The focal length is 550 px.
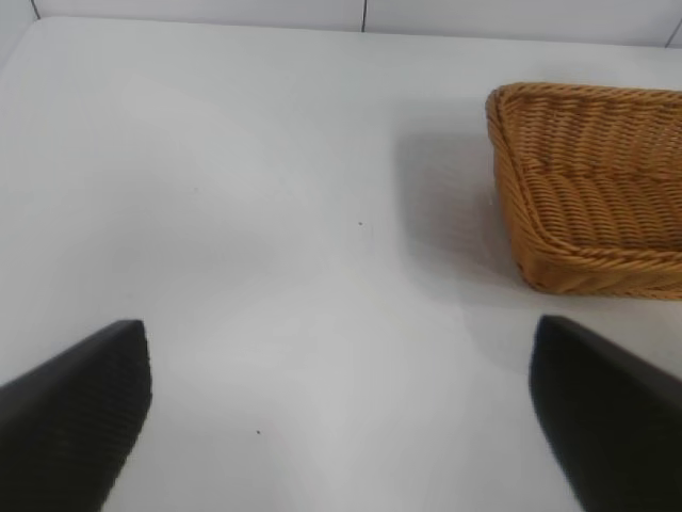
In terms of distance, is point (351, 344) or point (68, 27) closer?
point (351, 344)

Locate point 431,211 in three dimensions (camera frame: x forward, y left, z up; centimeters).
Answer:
(49.9, -7.4, 2.1)

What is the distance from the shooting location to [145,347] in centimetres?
12.0

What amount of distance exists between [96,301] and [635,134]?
1.626ft

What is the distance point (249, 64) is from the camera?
64.1 cm

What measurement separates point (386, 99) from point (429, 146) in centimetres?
9.0

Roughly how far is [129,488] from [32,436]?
29.5cm

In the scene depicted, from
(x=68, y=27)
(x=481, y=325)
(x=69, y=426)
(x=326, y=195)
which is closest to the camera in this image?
(x=69, y=426)

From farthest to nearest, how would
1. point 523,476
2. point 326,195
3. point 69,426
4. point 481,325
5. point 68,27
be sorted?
point 68,27 > point 326,195 > point 481,325 > point 523,476 > point 69,426

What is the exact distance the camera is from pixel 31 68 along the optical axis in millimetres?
601

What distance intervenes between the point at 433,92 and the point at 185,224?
12.75 inches

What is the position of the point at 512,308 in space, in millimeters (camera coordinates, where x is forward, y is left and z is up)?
(436, -129, -58)

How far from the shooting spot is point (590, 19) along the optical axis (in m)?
0.711

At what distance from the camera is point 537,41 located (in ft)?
2.381

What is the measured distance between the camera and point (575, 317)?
0.436 m

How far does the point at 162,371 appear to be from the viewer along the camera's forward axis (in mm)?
379

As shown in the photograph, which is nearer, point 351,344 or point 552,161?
point 351,344

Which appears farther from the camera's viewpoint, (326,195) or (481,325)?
(326,195)

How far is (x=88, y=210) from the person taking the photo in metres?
0.469

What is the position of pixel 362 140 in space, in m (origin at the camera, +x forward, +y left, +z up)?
(0.562, -0.014, 0.097)

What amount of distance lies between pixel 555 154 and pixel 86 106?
0.473 metres

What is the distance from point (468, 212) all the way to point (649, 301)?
16.3 centimetres

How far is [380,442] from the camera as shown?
363 mm
